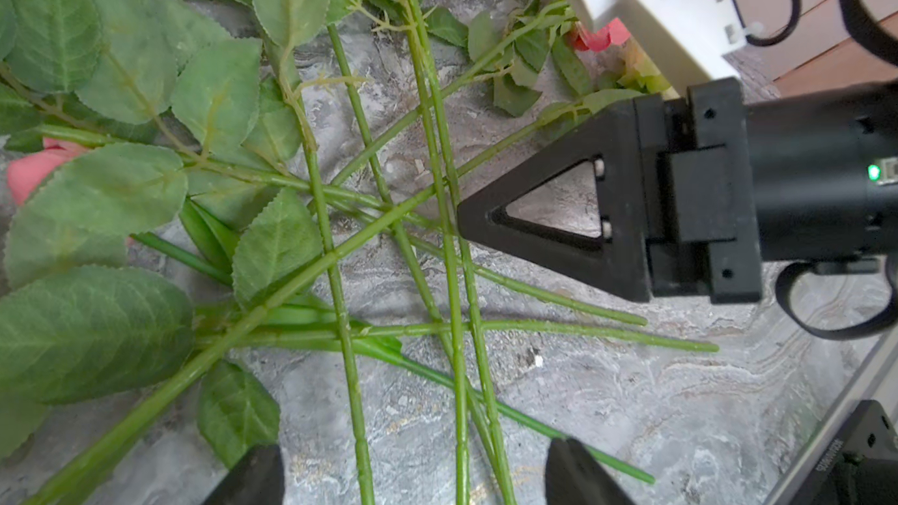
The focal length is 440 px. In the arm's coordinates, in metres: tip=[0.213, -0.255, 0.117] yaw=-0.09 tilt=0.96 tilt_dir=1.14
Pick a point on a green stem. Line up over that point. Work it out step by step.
Green stem: at (288, 78)
Spot straight below the gripper: (307, 435)
Error right in the image ≈ -0.029 m
Error up in the image ≈ 0.137 m
Image right, in the arm's axes = (cos(yaw), sin(yaw)) = (cos(-0.09), sin(-0.09)) = (0.996, -0.090)
Image up, in the arm's axes = (-sin(yaw), cos(yaw)) = (0.090, 0.996)
Move = error right · image right + error up · image up = -0.029 · (0.996, -0.090) + 0.137 · (0.090, 0.996) = (-0.017, 0.139) m
Goal = tip + move = (0.213, -0.255) + (-0.017, 0.139) = (0.196, -0.116) m
Distance to move = √((-0.017)² + 0.139²) = 0.140 m
Lined up already (within 0.02 m)? 0.140 ≥ 0.02, so no
